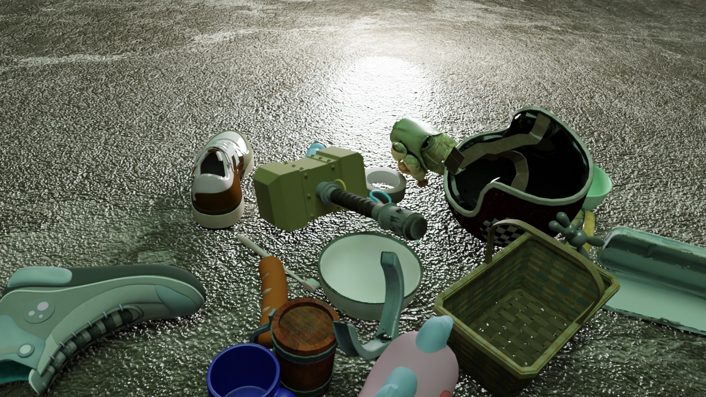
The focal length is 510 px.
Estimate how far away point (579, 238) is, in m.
0.75
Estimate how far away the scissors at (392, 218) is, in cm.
91.3
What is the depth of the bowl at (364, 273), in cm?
75.1
